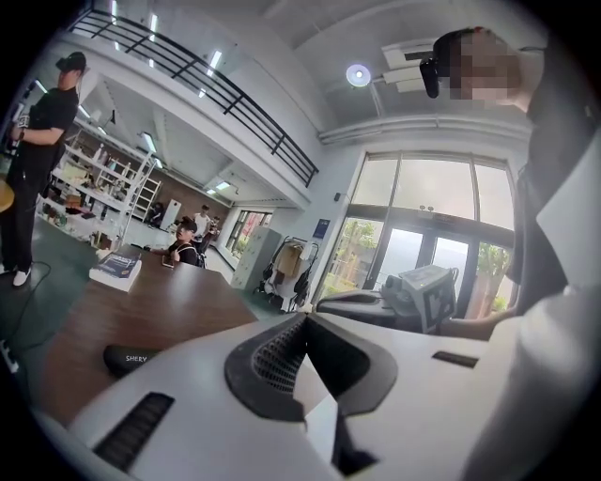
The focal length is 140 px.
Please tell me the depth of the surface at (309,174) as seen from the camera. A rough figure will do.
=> About 3.8 m
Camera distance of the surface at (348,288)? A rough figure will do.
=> About 2.7 m
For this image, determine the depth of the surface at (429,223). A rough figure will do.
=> About 2.0 m
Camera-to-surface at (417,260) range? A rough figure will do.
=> About 2.0 m
